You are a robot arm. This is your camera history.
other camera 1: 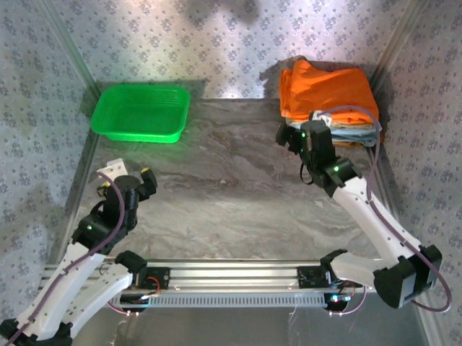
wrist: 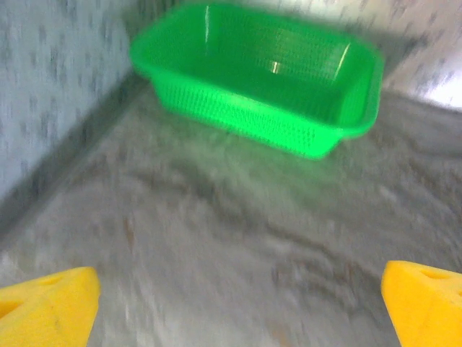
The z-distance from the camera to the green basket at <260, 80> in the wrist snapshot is 55.3 centimeters.
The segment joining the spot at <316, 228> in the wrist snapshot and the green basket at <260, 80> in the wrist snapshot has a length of 31.7 centimeters.
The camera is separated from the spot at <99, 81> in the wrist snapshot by 47.2 centimeters.
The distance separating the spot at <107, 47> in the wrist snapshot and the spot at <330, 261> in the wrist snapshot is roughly 47.5 centimeters.
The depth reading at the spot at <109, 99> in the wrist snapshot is 51.5 centimeters.
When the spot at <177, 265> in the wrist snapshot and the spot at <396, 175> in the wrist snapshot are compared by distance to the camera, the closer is the spot at <177, 265> in the wrist snapshot.
